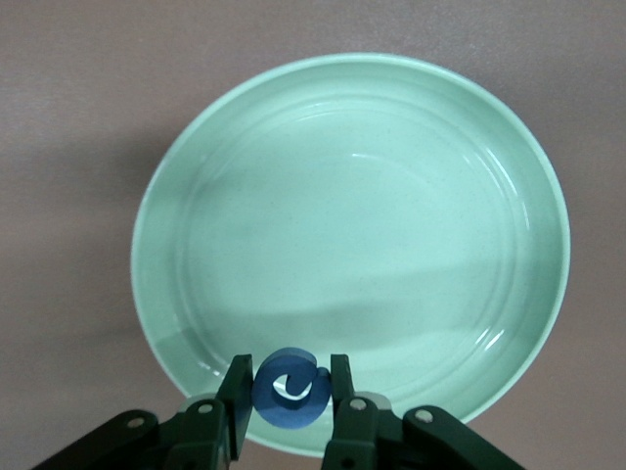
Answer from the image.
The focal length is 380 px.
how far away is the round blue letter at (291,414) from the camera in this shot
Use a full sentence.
The z-distance from the camera to the round blue letter at (291,414) is 0.150 m.
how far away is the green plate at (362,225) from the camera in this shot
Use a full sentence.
The z-distance from the camera to the green plate at (362,225) is 0.185 m.
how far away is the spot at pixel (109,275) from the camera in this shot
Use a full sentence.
The z-distance from the camera to the spot at pixel (109,275) is 0.194 m.
